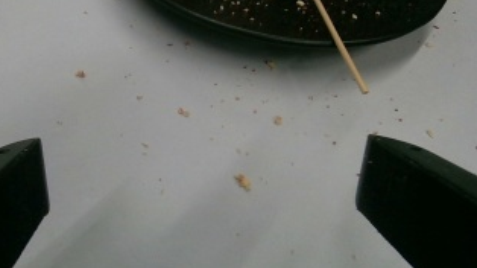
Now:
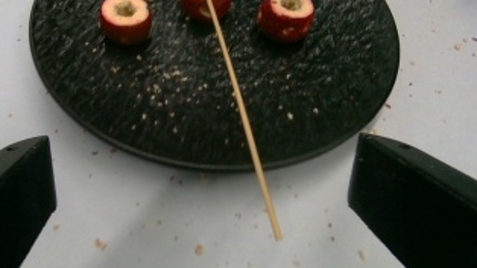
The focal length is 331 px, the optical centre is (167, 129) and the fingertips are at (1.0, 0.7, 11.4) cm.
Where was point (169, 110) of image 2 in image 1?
[242, 7]
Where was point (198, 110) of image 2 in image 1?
[268, 10]
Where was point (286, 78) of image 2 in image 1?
out of view
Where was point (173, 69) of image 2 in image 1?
out of view
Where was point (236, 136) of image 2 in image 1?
[308, 27]
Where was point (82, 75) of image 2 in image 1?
out of view
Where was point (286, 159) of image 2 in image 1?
[359, 40]
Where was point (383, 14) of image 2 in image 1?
out of view
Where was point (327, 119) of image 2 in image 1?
[390, 18]
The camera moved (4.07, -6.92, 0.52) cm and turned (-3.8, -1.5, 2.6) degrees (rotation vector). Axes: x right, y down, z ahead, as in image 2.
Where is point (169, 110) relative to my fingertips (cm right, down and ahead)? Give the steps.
Match in image 1: (242, 7)
Lens distortion: small
Corrected for the turn = (242, 7) rotated by (3.8, 1.5, -2.6) degrees = (247, -23)
Disparity in y = -23 - 110 = -133 px
Pixels from centre = -23 - 129 = -152 px
Depth = (focal length · move down - pixels from centre · move ahead) / disparity = (331 · (-6.92) - (-152) · 0.52) / (-133) = (-2290.52 - (-79.04)) / (-133) = -2211.48 / (-133) = 16.6 cm
Right of the camera = (x - centre x) · depth / focal length = (169 - 167) · 16.6 / 331 = 0.1 cm
Down from the camera = (y - centre y) · depth / focal length = (110 - 129) · 16.6 / 331 = -1.0 cm
From the fingertips = (right, down, depth) - fingertips = (0.1, -1.0, 16.6) - (1.0, 0.7, 11.4) = (-0.9, -1.7, 5.2) cm
If I closed now, would that point be between the fingertips? no
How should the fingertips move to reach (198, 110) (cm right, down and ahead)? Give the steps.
Match in image 1: (268, 10)
Lens distortion: small
Corrected for the turn = (268, 10) rotated by (3.8, 1.5, -2.6) degrees = (274, -21)
Disparity in y = -21 - 110 = -131 px
Pixels from centre = -21 - 129 = -150 px
Depth = (focal length · move down - pixels from centre · move ahead) / disparity = (331 · (-6.92) - (-150) · 0.52) / (-131) = (-2290.52 - (-78)) / (-131) = -2212.52 / (-131) = 16.9 cm
Right of the camera = (x - centre x) · depth / focal length = (198 - 167) · 16.9 / 331 = 1.6 cm
Down from the camera = (y - centre y) · depth / focal length = (110 - 129) · 16.9 / 331 = -1.0 cm
From the fingertips = (right, down, depth) - fingertips = (1.6, -1.0, 16.9) - (1.0, 0.7, 11.4) = (0.6, -1.7, 5.5) cm
If I closed now, would that point be between the fingertips? no
